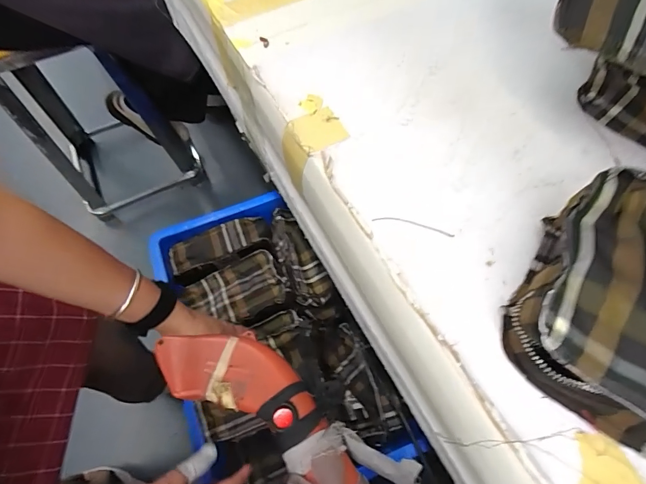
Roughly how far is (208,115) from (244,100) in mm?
1139

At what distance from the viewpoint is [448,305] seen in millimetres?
239

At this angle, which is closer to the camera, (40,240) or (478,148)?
(478,148)

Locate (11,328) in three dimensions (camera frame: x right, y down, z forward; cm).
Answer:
(-37.5, 10.4, 47.1)

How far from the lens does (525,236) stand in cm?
26.5

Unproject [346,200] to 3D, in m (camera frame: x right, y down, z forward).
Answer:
(0.019, -0.031, 0.282)

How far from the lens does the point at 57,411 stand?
1.710 feet

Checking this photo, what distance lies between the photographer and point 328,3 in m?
0.400

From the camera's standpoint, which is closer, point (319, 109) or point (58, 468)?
point (319, 109)

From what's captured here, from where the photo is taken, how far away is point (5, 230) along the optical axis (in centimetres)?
31.7

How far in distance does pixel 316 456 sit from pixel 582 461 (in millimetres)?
170

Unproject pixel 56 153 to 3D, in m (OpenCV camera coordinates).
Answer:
(-0.722, -0.242, 1.056)

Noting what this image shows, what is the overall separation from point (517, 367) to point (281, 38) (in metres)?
0.355

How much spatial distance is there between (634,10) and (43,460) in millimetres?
750

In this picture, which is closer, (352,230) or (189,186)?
(352,230)

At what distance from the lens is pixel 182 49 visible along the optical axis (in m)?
0.827

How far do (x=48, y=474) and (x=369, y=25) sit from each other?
665mm

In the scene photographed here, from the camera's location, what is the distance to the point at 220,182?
1540mm

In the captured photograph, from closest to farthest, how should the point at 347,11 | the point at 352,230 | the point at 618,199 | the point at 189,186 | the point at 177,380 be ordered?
the point at 618,199 < the point at 352,230 < the point at 177,380 < the point at 347,11 < the point at 189,186

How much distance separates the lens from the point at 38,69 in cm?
115.7

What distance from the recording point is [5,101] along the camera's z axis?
906mm

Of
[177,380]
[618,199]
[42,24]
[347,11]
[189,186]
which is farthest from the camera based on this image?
[189,186]

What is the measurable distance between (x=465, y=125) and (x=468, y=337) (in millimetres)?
180
